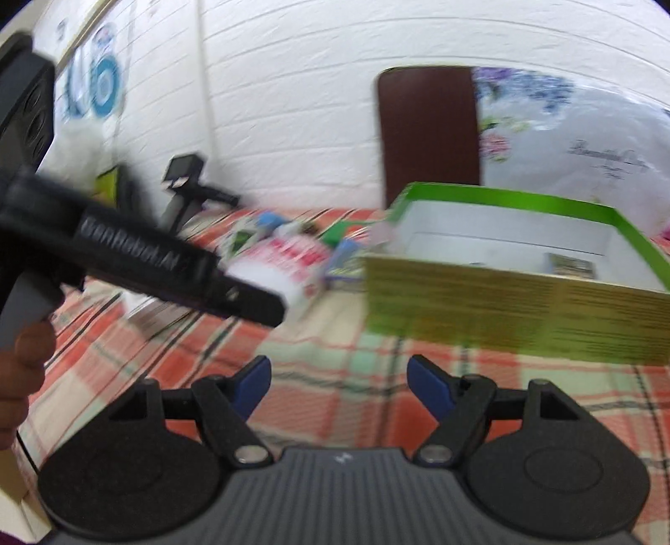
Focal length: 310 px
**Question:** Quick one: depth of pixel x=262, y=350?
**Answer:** Approximately 26.3 centimetres

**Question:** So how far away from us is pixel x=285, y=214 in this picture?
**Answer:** Approximately 60.0 centimetres

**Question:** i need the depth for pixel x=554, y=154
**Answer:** Approximately 37.1 centimetres

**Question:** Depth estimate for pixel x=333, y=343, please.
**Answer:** Approximately 26.1 centimetres

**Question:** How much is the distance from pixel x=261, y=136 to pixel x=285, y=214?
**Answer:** Approximately 16.7 centimetres

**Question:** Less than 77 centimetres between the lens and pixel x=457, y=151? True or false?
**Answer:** True

